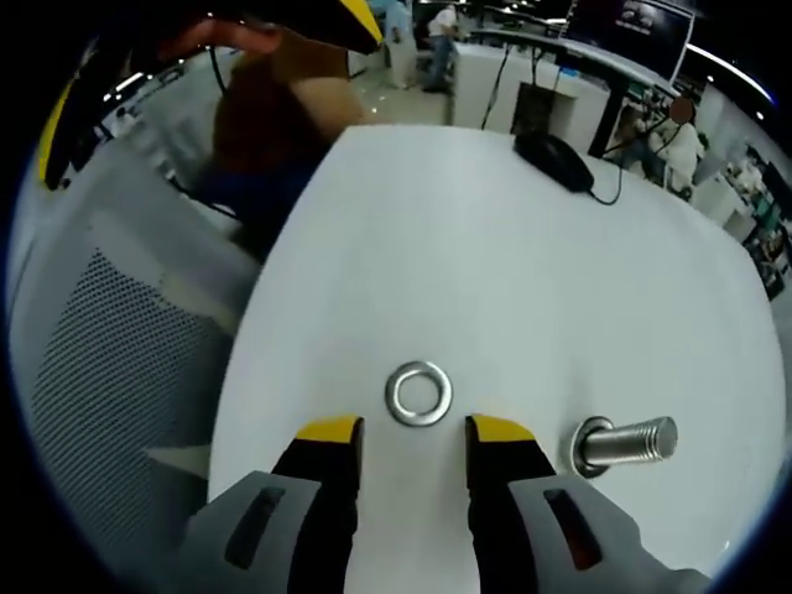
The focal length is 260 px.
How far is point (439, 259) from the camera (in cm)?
18.0
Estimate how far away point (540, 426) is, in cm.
12.1
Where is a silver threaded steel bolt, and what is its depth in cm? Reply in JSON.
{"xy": [603, 446], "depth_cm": 8.7}
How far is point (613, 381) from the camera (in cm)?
12.9
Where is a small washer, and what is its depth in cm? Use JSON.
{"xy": [418, 368], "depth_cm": 14.1}
